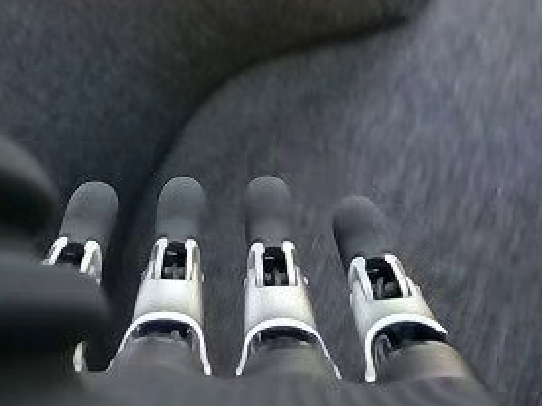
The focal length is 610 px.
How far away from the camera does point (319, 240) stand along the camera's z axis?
54.0cm

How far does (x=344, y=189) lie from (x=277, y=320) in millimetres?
419

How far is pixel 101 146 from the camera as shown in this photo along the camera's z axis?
825 millimetres

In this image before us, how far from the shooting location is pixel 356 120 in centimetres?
56.6

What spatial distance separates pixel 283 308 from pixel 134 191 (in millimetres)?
759

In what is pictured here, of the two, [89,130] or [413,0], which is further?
[89,130]

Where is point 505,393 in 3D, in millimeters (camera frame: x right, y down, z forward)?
(135, 106, 410)

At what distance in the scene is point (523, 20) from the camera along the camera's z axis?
0.485 m

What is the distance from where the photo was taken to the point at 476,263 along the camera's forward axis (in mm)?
442

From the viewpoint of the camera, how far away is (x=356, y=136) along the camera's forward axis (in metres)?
0.557

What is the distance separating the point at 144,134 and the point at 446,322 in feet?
1.717

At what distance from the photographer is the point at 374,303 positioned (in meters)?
0.136

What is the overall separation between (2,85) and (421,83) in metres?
0.539

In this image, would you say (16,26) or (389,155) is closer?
(389,155)

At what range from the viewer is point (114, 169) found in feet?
2.769

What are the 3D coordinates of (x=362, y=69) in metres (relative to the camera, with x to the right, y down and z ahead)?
(0.089, -0.130, 0.591)

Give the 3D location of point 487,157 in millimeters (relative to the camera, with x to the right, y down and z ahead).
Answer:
(154, -35, 461)

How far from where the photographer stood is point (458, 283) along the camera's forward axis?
0.445 m

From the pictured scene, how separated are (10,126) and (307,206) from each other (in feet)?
1.449

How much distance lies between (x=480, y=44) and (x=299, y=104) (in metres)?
0.200
